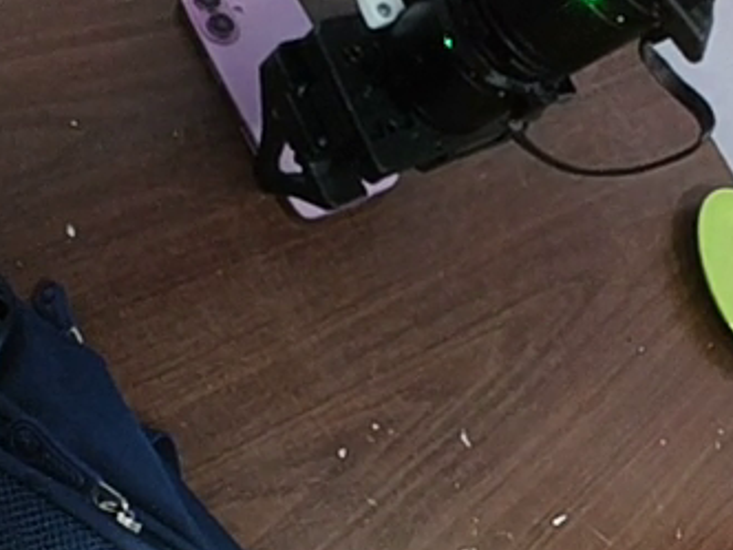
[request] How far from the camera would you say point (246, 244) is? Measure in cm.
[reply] 34.1 cm.
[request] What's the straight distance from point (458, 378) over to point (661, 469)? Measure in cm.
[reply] 14.9 cm.
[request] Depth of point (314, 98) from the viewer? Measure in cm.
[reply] 28.3 cm.
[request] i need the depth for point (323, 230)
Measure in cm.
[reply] 36.5 cm.
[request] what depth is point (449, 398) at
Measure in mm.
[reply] 360 mm.
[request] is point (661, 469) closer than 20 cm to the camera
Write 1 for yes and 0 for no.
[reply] 0
